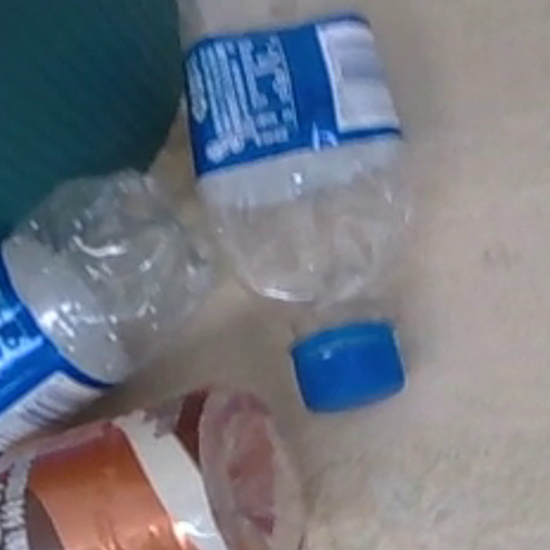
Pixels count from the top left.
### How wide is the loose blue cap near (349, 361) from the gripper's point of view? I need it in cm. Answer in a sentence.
The real-world width of the loose blue cap near (349, 361) is close to 3.0 centimeters.

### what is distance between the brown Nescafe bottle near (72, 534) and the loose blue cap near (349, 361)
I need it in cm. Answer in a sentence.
The estimated distance from the loose blue cap near (349, 361) to the brown Nescafe bottle near (72, 534) is 8.6 centimeters.

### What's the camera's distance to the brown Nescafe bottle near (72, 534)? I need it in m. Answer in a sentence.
From the viewpoint of this photo, the brown Nescafe bottle near (72, 534) is 0.233 meters away.

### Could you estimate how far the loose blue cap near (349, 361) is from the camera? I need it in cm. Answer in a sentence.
Measured from the camera, the loose blue cap near (349, 361) is 25.9 centimeters away.

